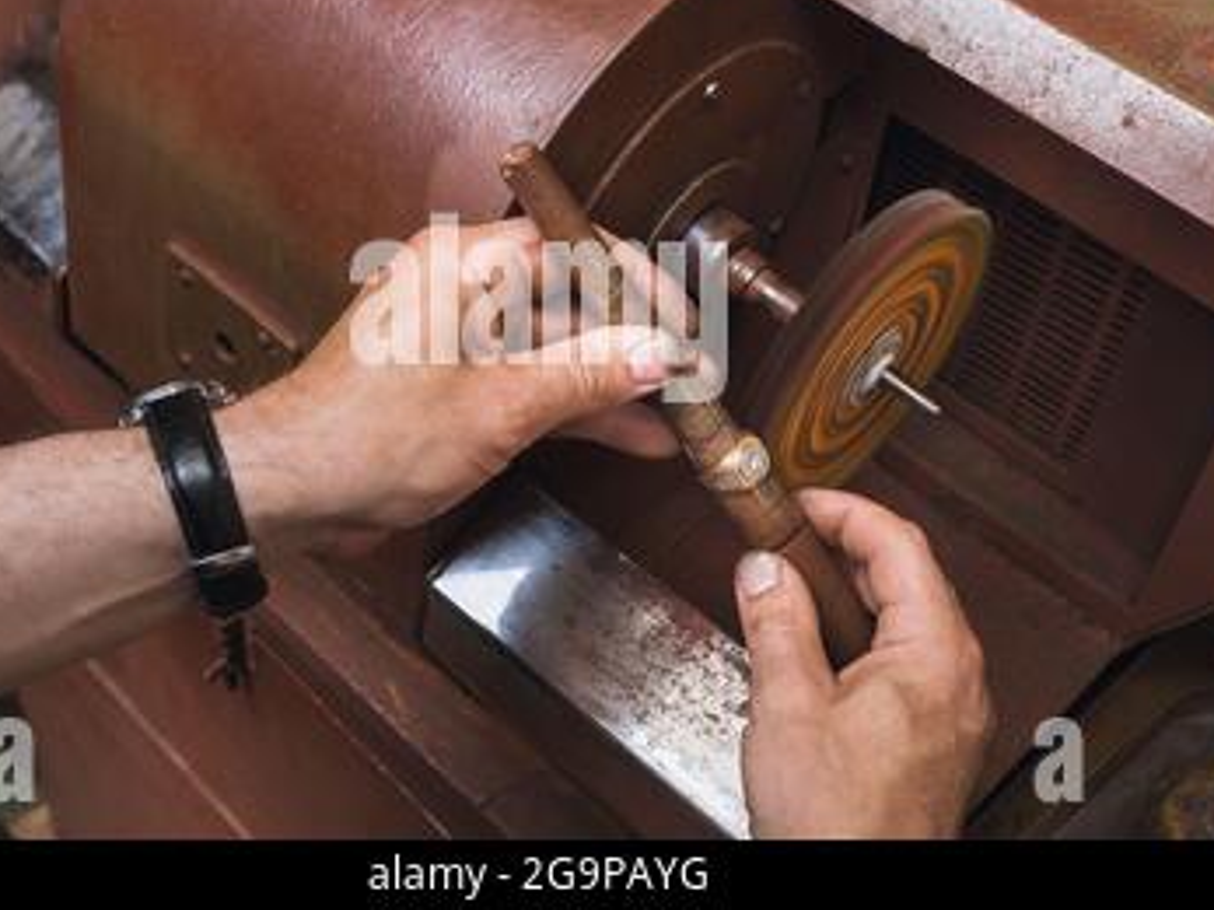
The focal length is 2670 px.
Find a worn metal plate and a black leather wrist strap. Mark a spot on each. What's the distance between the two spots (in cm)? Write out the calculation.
Worn metal plate: at (613, 649), depth ≈ 85.6 cm
Black leather wrist strap: at (204, 512), depth ≈ 84.7 cm
Difference in the image plane ≈ 13.8 cm
Depth difference = 85.6 - 84.7 = 0.9 cm
Straight-line distance = √(difference in the image plane² + depth difference²) = √(13.8² + 0.9²) = 13.8 cm
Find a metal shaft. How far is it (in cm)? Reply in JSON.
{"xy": [704, 425], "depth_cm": 79.5}
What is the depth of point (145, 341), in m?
0.957
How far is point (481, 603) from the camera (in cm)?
86.5
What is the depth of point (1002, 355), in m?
0.964
